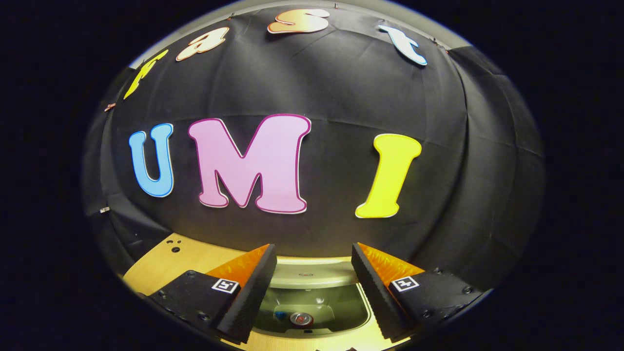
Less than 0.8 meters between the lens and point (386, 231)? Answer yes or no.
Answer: Yes
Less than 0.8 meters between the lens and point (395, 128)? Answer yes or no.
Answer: Yes
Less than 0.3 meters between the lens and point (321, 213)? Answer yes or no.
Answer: No
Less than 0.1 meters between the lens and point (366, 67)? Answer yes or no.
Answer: No
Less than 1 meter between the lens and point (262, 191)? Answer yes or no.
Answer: Yes
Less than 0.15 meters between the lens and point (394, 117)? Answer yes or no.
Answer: No
